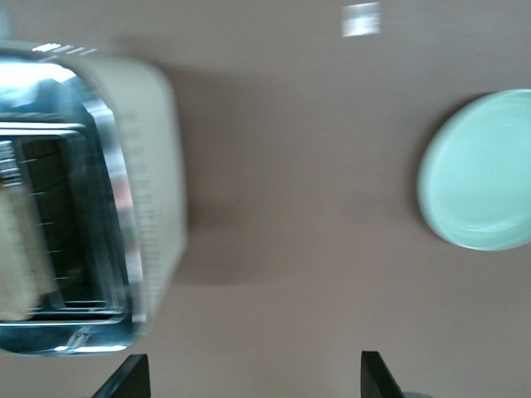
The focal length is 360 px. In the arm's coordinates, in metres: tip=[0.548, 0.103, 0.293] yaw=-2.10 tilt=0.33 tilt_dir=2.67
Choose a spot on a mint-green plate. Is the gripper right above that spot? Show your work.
Mint-green plate: at (495, 186)
Where the gripper would land: (265, 176)
Offset right in the image ≈ 0.289 m
Offset up in the image ≈ -0.020 m
Image right, in the arm's axes = (cos(yaw), sin(yaw)) = (cos(-2.10), sin(-2.10)) = (-0.505, -0.863)
Image up, in the arm's axes = (-sin(yaw), cos(yaw)) = (0.863, -0.505)
Move = offset right · image right + offset up · image up = 0.289 · (-0.505, -0.863) + (-0.020) · (0.863, -0.505) = (-0.163, -0.239) m
Target = tip + move = (0.548, 0.103) + (-0.163, -0.239) = (0.385, -0.136) m
Length of the move = √((-0.163)² + (-0.239)²) = 0.289 m
Lined up (within 0.02 m)? 0.289 ≥ 0.02, so no
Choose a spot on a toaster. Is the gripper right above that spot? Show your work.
Toaster: at (85, 207)
Where the gripper would land: (265, 176)
Offset right in the image ≈ -0.128 m
Offset up in the image ≈ 0.031 m, after correcting for the viewing angle (in raw pixels, the point is below the landing spot)
Image right, in the arm's axes = (cos(yaw), sin(yaw)) = (cos(-2.10), sin(-2.10)) = (-0.505, -0.863)
Image up, in the arm's axes = (-sin(yaw), cos(yaw)) = (0.863, -0.505)
Move = offset right · image right + offset up · image up = -0.128 · (-0.505, -0.863) + 0.031 · (0.863, -0.505) = (0.091, 0.095) m
Target = tip + move = (0.548, 0.103) + (0.091, 0.095) = (0.639, 0.198) m
Length of the move = √(0.091² + 0.095²) = 0.132 m
Lined up (within 0.02 m)? 0.132 ≥ 0.02, so no
